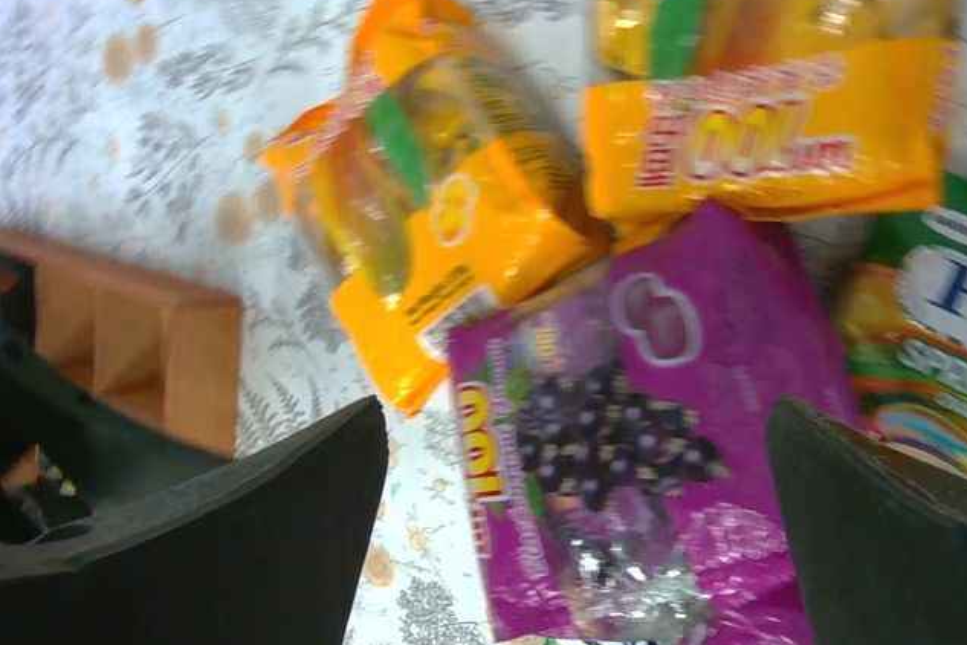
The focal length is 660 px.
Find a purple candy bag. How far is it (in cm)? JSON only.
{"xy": [619, 381], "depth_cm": 23.1}
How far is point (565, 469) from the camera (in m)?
0.234
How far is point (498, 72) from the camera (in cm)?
31.2
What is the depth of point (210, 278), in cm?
47.3
